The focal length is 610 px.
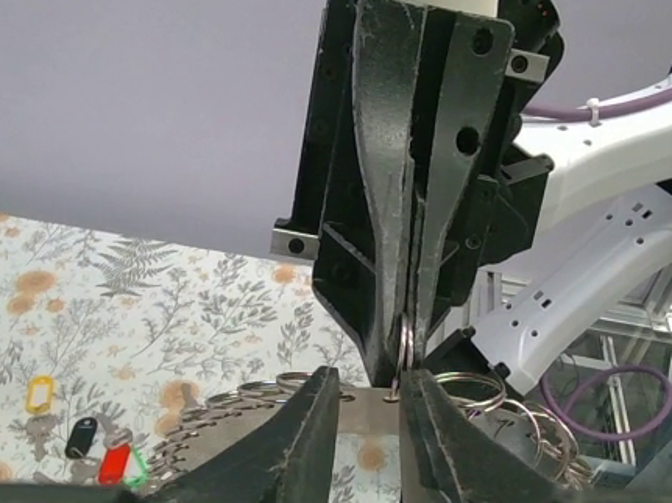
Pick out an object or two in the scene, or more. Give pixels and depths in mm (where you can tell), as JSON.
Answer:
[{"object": "yellow tag", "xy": [38, 391], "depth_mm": 627}, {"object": "metal band", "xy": [212, 419]}]

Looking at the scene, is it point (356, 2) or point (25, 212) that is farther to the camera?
point (25, 212)

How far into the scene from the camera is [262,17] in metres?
0.697

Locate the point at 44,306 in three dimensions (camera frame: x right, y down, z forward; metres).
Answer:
(-0.341, 0.065, 0.730)

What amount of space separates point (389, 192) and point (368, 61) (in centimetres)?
4.4

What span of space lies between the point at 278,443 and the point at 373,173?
10.3cm

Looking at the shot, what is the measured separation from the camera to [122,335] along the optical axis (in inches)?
27.47

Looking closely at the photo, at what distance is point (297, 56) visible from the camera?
71.4cm

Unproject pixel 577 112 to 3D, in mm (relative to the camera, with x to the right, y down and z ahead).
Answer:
(153, -87, 380)

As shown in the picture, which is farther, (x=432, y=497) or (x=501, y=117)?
(x=501, y=117)

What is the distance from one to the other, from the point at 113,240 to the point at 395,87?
0.723 meters

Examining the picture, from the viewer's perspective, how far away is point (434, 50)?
0.196 m

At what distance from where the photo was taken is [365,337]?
6.80 inches

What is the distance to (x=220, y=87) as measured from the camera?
756 millimetres

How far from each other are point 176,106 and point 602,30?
19.62 inches

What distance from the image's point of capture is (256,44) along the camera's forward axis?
0.716 meters

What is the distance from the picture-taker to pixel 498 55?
193mm

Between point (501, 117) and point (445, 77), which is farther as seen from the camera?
point (501, 117)
